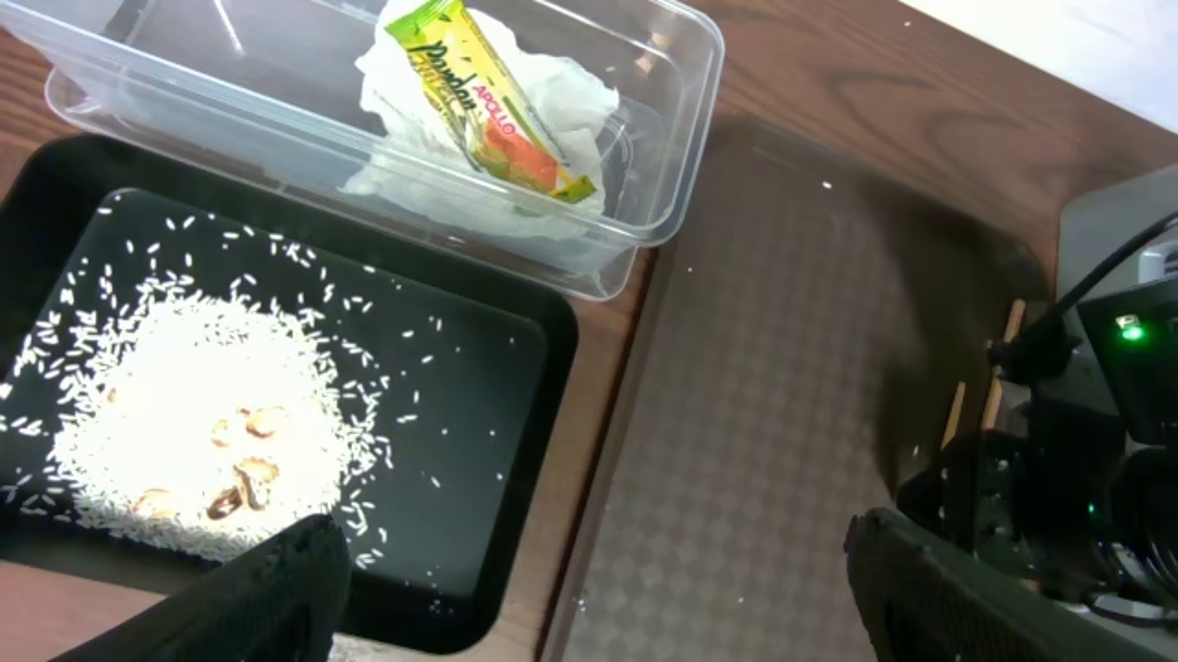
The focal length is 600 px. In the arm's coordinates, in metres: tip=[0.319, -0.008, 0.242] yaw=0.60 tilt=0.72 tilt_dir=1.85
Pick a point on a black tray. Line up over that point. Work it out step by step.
Black tray: at (477, 368)
Where the gripper would land: (470, 487)
Offset right in the picture: about 0.001 m
Offset up in the picture: about 0.066 m
Picture right, in the arm's axes = (cos(yaw), sin(yaw)) = (cos(0.60), sin(0.60)) = (0.825, 0.565)
Picture up, in the arm's axes = (-sin(yaw), cos(yaw)) = (-0.565, 0.825)
Move = offset right * picture right + offset up * picture up = 0.001 * (0.825, 0.565) + 0.066 * (-0.565, 0.825) = (-0.036, 0.055) m
Goal = tip + move = (0.319, -0.008) + (-0.036, 0.055) = (0.283, 0.047) m
Length of the move = sqrt((-0.036)^2 + 0.055^2) = 0.066 m
Lined up already (within 0.02 m)? 0.066 >= 0.02, so no
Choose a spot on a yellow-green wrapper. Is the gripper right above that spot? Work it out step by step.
Yellow-green wrapper: at (490, 102)
Where the gripper would land: (470, 487)
Offset right in the picture: about -0.004 m
Offset up in the picture: about 0.209 m
Picture right, in the arm's axes = (cos(yaw), sin(yaw)) = (cos(0.60), sin(0.60)) = (0.825, 0.565)
Picture up, in the arm's axes = (-sin(yaw), cos(yaw)) = (-0.565, 0.825)
Move = offset right * picture right + offset up * picture up = -0.004 * (0.825, 0.565) + 0.209 * (-0.565, 0.825) = (-0.121, 0.170) m
Goal = tip + move = (0.319, -0.008) + (-0.121, 0.170) = (0.198, 0.162) m
Length of the move = sqrt((-0.121)^2 + 0.170^2) = 0.209 m
Lined up (within 0.02 m)? 0.209 >= 0.02, so no
